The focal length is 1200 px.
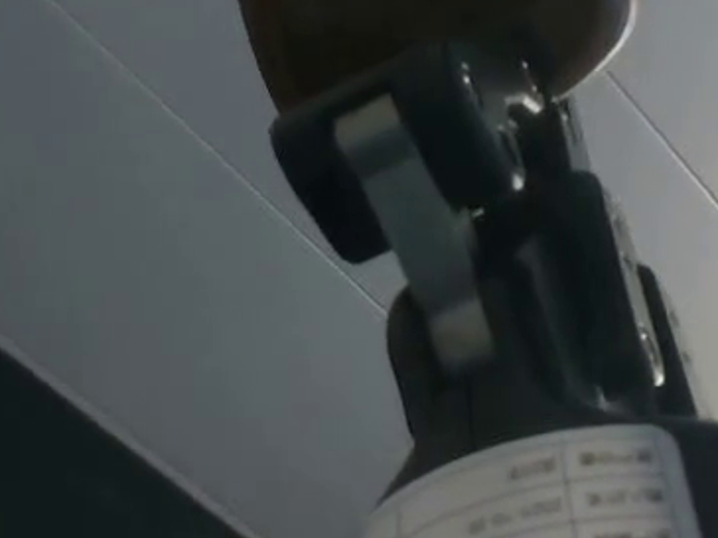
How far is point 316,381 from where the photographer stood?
1664 millimetres

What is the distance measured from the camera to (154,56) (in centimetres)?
137.5

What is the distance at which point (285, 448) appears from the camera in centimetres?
174.2

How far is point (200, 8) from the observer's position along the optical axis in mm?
1339

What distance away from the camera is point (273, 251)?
1.53 metres

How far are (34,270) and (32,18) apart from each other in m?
0.36

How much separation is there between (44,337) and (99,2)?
0.50 m

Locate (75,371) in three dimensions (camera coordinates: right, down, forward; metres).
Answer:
(-0.391, 0.142, 1.660)

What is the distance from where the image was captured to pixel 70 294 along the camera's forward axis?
1.58m

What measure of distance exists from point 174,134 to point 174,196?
3.50 inches

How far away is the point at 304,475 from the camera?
1777 mm

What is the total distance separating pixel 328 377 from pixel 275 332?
107mm

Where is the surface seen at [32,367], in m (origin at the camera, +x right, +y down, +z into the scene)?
(-0.451, 0.136, 1.664)

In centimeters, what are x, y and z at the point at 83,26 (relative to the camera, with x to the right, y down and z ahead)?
(-31.1, -27.5, 135.5)

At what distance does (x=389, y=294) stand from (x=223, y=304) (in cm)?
22.1

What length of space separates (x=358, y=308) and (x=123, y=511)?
45.4 cm

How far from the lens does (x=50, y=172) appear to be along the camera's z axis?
147.3 centimetres

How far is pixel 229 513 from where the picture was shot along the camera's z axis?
6.012 ft
